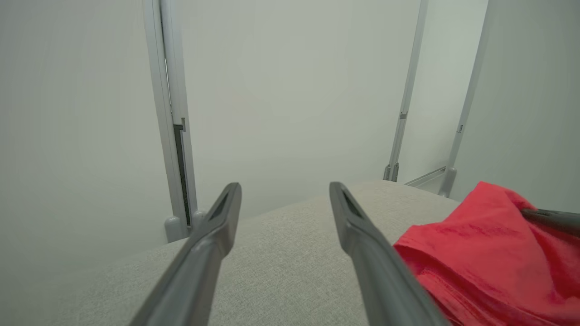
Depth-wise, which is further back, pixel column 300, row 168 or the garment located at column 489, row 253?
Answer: pixel column 300, row 168
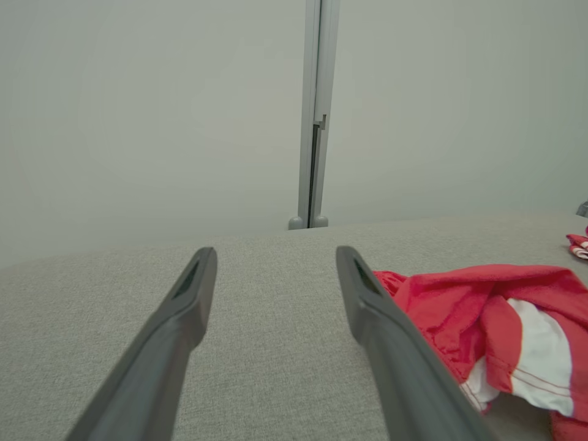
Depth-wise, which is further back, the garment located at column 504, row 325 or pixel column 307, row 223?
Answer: pixel column 307, row 223
